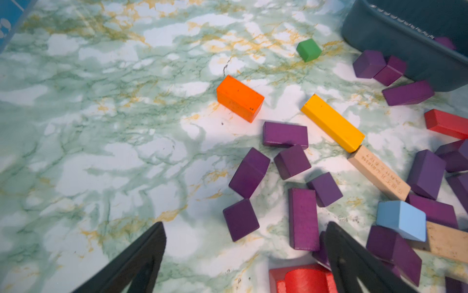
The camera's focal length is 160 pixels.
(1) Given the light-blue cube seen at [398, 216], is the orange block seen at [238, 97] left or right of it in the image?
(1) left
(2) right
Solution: 1
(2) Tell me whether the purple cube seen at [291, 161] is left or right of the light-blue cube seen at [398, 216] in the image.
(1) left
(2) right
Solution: 1
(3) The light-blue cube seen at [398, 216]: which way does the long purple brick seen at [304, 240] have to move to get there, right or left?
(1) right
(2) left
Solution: 1
